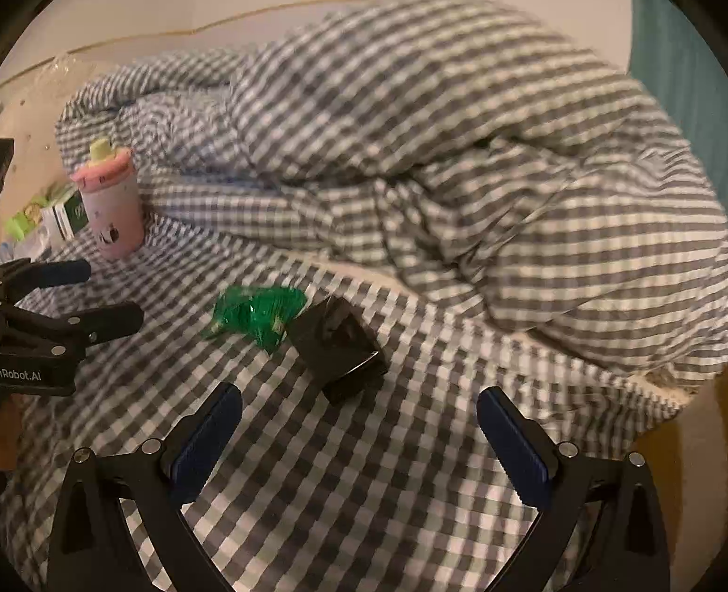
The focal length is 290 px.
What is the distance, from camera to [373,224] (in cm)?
28.4

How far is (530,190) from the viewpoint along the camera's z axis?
18.1 cm

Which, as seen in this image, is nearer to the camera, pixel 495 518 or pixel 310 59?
pixel 495 518

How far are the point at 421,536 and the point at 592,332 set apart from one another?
0.200 metres

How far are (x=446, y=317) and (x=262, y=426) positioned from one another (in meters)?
0.177

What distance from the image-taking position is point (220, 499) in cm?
11.9

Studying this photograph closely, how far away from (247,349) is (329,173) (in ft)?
0.576

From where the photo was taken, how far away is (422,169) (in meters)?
0.235

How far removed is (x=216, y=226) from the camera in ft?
1.019

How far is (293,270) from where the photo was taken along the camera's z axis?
0.915 ft

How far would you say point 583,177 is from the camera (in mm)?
166

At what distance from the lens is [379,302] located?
0.847 ft

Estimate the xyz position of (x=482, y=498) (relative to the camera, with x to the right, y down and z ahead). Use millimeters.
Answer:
(73, 123, 135)

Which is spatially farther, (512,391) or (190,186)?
(190,186)

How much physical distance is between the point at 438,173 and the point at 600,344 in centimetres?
20.4

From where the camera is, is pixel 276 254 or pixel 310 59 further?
pixel 276 254

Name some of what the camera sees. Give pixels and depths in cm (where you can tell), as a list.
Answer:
- bottle [111,204]
- packet [256,312]: 19.8 cm

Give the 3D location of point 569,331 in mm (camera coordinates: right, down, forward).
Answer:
(174, 29, 199)
